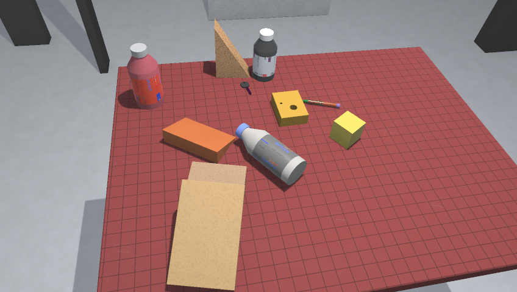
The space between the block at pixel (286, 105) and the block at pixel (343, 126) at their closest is 2 inches.
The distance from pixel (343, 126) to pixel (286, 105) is 5 inches.
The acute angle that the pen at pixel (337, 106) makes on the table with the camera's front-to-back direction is 85°.
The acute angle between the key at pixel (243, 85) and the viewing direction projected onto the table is 27°.
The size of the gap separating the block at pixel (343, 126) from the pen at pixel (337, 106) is 2 inches.
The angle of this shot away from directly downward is 41°.
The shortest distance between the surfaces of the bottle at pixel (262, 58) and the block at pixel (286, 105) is 3 inches.
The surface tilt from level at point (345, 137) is 90°.
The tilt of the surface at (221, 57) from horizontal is 90°.
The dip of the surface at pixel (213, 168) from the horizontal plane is 0°.
